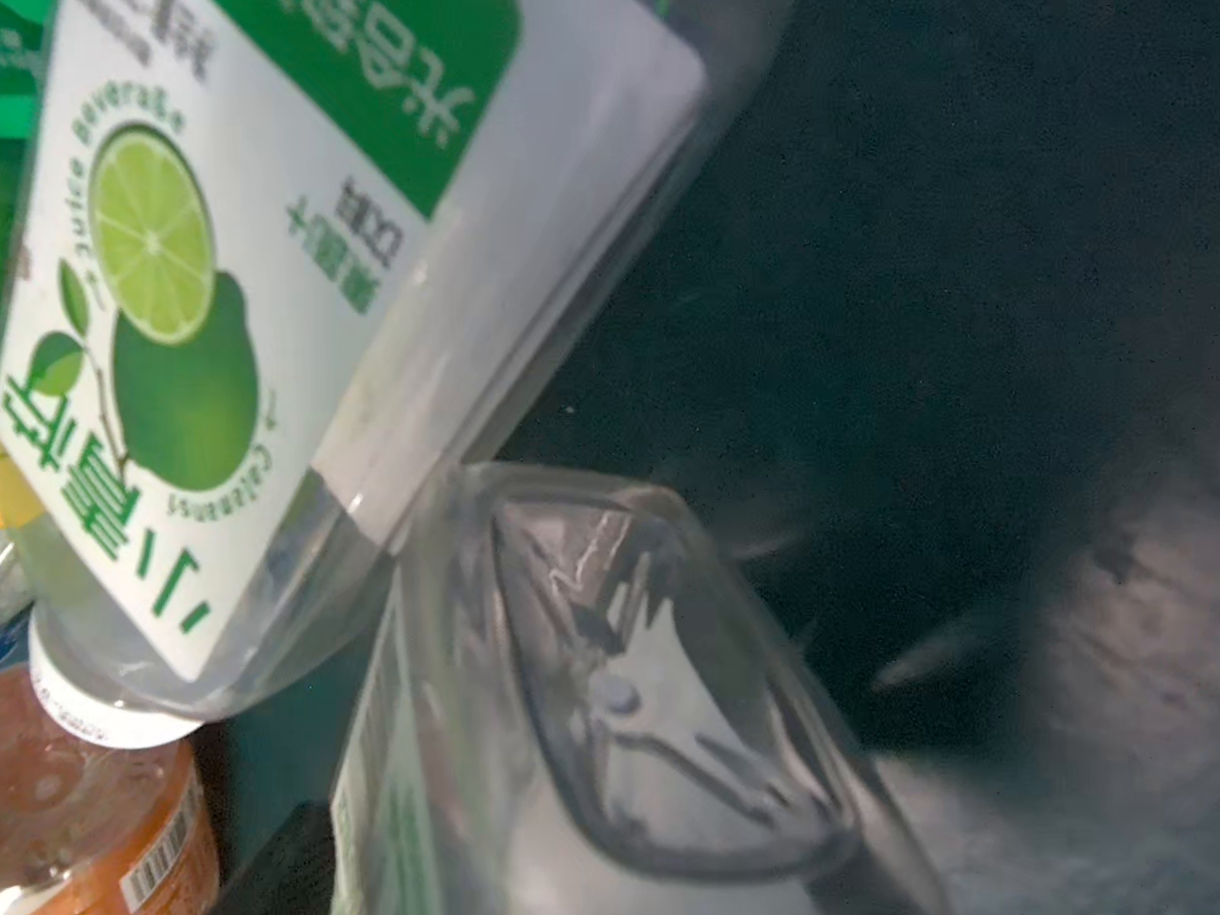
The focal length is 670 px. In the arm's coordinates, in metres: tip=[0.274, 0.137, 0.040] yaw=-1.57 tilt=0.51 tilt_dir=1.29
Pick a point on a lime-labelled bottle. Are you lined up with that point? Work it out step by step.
Lime-labelled bottle: at (244, 264)
Where the gripper would land: (599, 709)
Error right in the image ~ -0.027 m
Error up in the image ~ 0.073 m
Image right, in the arm's axes = (cos(yaw), sin(yaw)) = (cos(-1.57), sin(-1.57)) = (0.001, -1.000)
Image up, in the arm's axes = (-sin(yaw), cos(yaw)) = (1.000, 0.001)
Move = error right * image right + error up * image up = -0.027 * (0.001, -1.000) + 0.073 * (1.000, 0.001) = (0.073, 0.027) m
New position = tip + move = (0.274, 0.137) + (0.073, 0.027) = (0.347, 0.164) m
Length of the move = sqrt(0.073**2 + 0.027**2) = 0.078 m
Lined up (within 0.02 m)? 0.078 >= 0.02, so no
